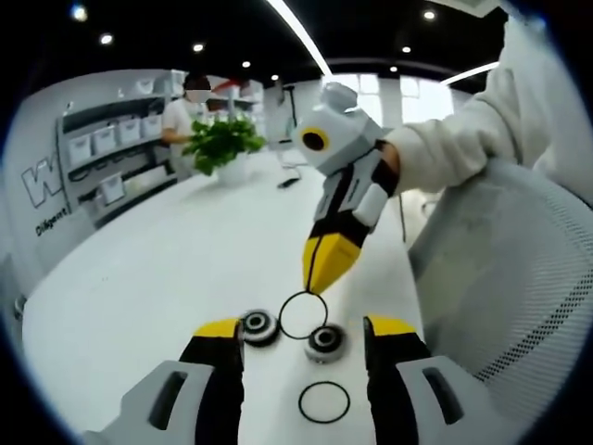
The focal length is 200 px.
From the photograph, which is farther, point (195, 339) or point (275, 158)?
point (275, 158)

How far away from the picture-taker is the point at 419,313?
0.604 ft

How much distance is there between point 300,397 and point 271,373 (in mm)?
38

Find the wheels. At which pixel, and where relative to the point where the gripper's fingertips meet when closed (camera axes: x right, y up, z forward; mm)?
(258, 327), offset (-45, -42, 61)

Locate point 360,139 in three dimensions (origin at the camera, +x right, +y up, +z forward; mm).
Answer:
(53, 78, 157)

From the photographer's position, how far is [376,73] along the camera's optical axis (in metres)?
3.661

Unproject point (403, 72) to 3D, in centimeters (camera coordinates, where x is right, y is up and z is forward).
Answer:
(263.8, 396.9, 335.2)

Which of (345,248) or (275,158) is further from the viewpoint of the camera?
(275,158)

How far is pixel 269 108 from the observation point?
446.9 cm

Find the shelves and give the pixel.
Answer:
(141, 146)

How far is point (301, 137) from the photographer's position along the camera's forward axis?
179mm

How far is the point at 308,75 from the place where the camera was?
13.610 feet

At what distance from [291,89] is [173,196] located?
1.728 m

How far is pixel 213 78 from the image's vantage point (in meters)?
2.771

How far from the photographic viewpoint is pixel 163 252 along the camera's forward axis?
0.359 m

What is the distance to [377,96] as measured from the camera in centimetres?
396.9

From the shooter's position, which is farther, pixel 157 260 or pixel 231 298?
pixel 157 260

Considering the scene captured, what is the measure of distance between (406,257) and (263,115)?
4751 mm

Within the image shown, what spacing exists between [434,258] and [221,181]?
81.7cm
